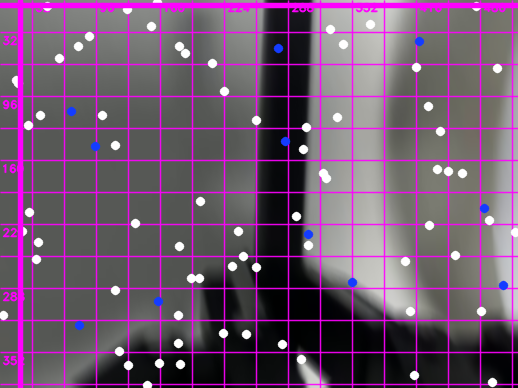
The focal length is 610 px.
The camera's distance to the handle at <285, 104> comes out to 14.8 cm.
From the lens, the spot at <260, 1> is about 18.3 cm away.
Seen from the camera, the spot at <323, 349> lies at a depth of 14.9 cm.
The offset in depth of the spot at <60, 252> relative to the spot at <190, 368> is 8.0 cm.
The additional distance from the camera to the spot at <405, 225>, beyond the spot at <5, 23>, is 3.1 cm.
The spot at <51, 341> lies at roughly 20.7 cm from the camera.
